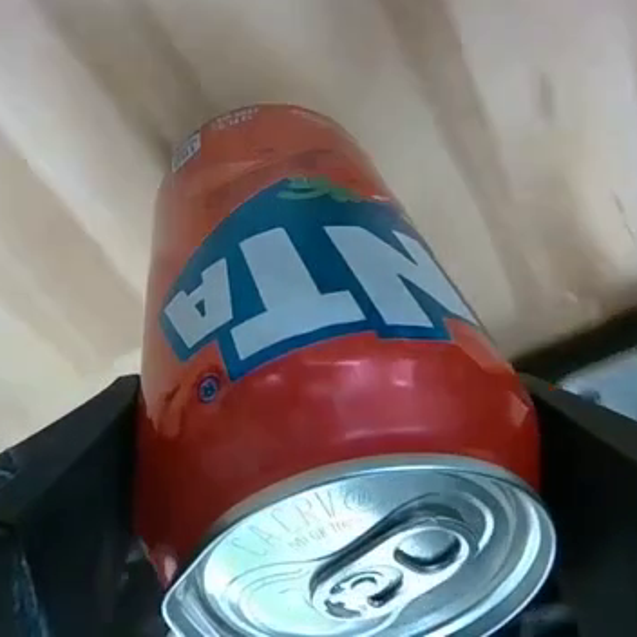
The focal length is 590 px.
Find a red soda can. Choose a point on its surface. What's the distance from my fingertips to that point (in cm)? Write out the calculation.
Where the fingertips would meet: pixel (340, 409), depth ~ 10.9 cm
Red soda can: pixel (342, 518), depth ~ 7.3 cm
Ahead = object depth - fingertip depth = 7.3 - 10.9 = -3.6 cm
Right of the fingertips ~ -0.3 cm
Down from the fingertips ~ 0.7 cm
Total distance = sqrt(ahead**2 + right**2 + down**2) = sqrt((-3.6)**2 + (-0.3)**2 + 0.7**2) = 3.7 cm
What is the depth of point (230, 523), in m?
0.070
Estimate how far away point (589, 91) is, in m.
0.178
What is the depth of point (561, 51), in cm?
17.0
